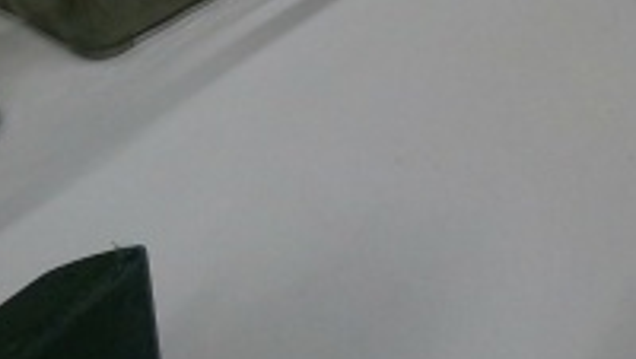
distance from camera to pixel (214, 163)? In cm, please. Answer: Roughly 19.7 cm.
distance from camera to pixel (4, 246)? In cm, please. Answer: Roughly 17.7 cm.
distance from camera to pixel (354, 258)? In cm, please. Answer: Roughly 17.1 cm.
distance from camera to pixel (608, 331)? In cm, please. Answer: Roughly 15.3 cm.
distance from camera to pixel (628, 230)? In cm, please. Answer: Roughly 17.6 cm.
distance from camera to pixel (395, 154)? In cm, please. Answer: Roughly 19.8 cm.
